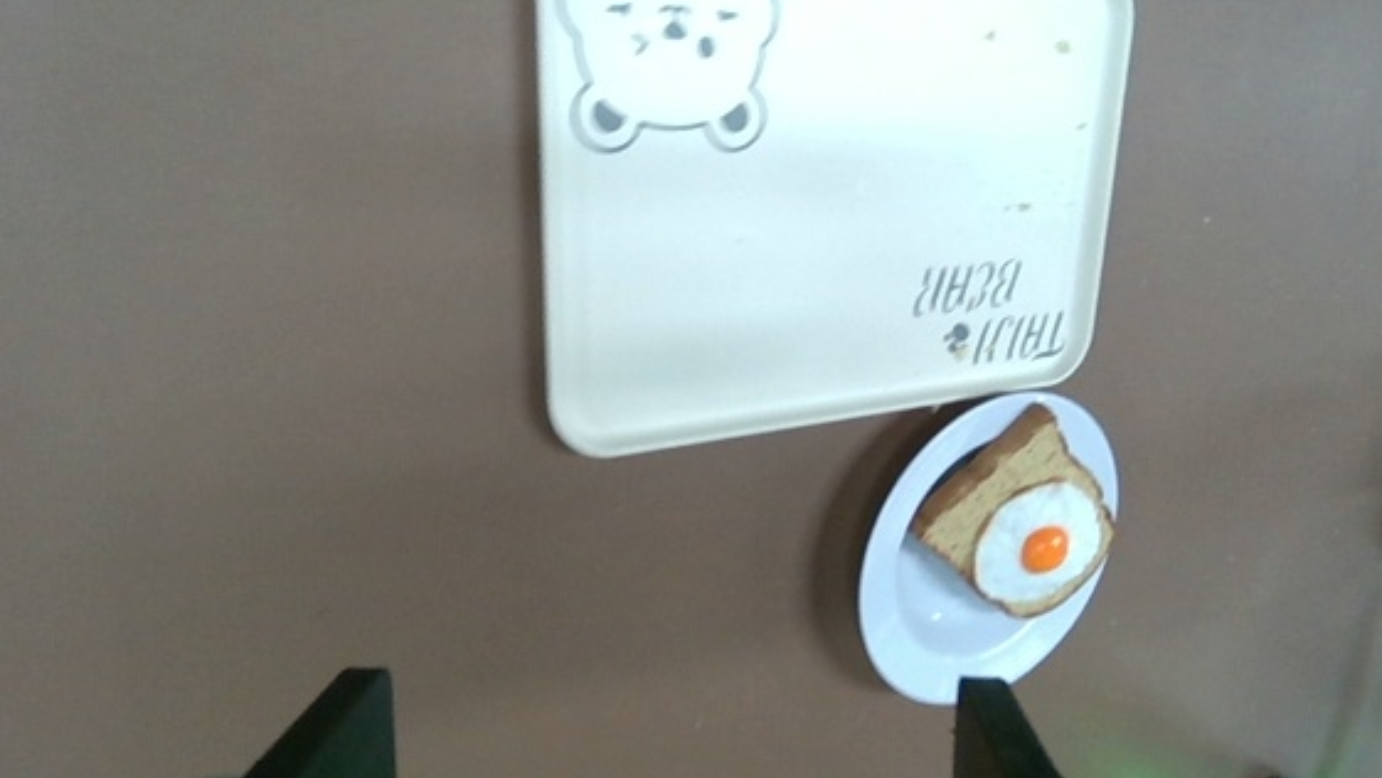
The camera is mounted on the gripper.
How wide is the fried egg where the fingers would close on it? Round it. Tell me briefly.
Somewhere near 9 centimeters.

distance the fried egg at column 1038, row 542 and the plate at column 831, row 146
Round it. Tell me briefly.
They're about 29 centimeters apart.

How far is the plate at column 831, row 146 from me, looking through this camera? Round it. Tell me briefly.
Maybe 52 centimeters.

